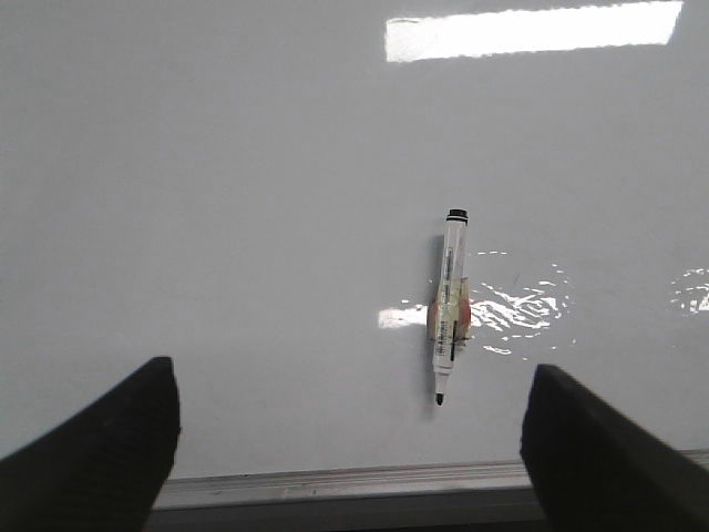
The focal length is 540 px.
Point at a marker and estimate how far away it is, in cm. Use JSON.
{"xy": [447, 331], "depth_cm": 38.4}
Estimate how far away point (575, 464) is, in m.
0.095
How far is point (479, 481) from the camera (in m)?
0.388
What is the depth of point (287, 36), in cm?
44.5
